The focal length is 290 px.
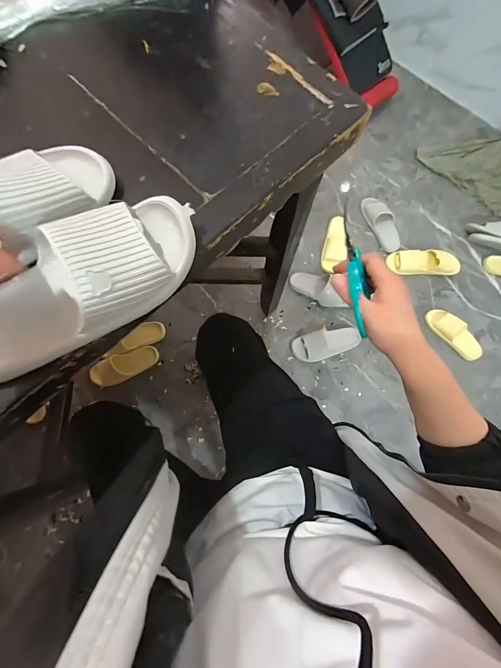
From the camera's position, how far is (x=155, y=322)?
1.182 metres

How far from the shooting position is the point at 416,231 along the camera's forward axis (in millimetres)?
1356

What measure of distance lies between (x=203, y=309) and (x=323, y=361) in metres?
0.547

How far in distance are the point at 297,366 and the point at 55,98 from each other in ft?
3.324

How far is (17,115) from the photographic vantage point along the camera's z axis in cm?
38.2

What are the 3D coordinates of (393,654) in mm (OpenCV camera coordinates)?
(83, 185, 169)

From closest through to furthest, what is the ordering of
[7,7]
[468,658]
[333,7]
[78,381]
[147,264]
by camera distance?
[468,658] < [147,264] < [7,7] < [78,381] < [333,7]

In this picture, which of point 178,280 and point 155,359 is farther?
point 155,359

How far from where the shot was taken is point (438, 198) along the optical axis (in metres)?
1.395

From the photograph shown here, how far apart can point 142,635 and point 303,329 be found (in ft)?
3.768

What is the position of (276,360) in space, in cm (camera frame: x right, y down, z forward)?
(10.5, 10.9, 120.2)

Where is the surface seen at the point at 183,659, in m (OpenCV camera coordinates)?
(-0.045, 0.218, 0.196)

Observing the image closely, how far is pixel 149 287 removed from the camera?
0.300 m

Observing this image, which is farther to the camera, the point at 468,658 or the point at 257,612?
the point at 257,612

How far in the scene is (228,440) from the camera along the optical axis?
23.60 inches

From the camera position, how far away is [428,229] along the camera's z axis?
4.440 feet

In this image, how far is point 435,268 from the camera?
1.247m

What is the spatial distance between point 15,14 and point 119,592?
2.337ft

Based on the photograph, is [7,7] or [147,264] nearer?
[147,264]

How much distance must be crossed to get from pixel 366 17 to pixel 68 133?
1.670 metres

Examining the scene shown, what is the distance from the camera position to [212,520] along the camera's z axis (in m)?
0.406

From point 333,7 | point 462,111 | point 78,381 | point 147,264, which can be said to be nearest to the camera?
point 147,264

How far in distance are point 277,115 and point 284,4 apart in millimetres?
1481
